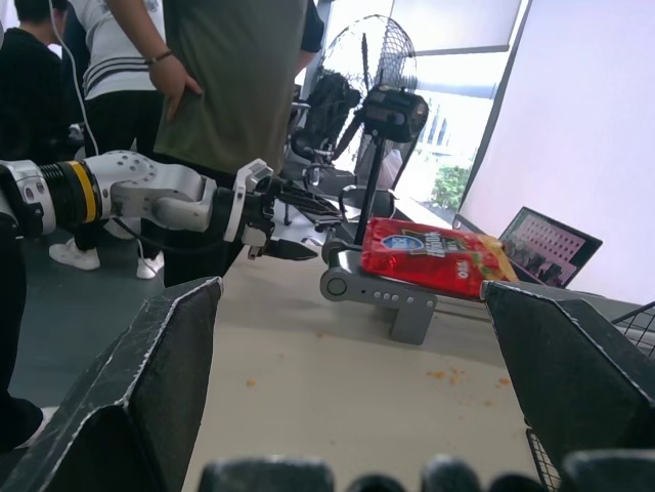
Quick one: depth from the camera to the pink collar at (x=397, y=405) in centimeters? Can't see any pink collar.
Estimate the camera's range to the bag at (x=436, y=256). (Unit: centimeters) 48.0
